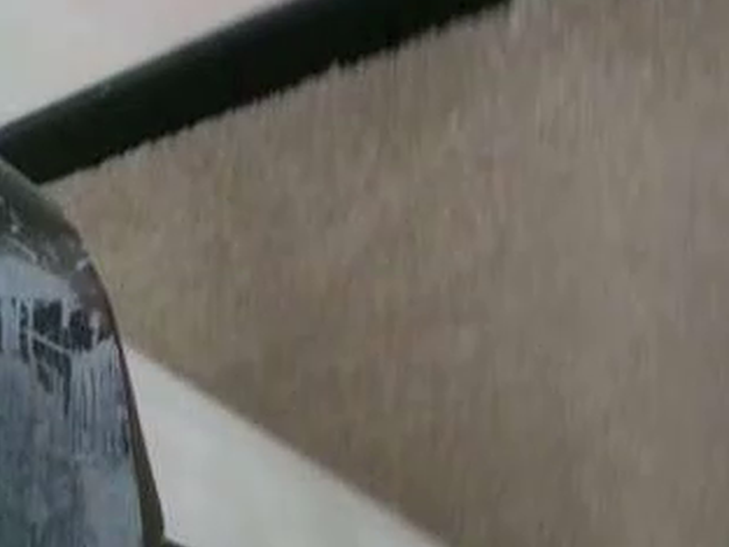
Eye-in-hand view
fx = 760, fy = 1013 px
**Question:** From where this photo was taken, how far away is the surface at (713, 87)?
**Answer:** It's 41.0 cm away.

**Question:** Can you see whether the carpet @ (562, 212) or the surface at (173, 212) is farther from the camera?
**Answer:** the surface at (173, 212)

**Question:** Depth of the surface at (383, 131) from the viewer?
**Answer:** The camera is 48.1 cm from the surface at (383, 131).

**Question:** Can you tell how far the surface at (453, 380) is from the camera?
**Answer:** Somewhere near 40.6 cm.

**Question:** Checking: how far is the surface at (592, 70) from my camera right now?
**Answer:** 44.0 cm or so.

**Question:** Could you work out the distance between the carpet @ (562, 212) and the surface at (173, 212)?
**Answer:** I get 26.3 cm.

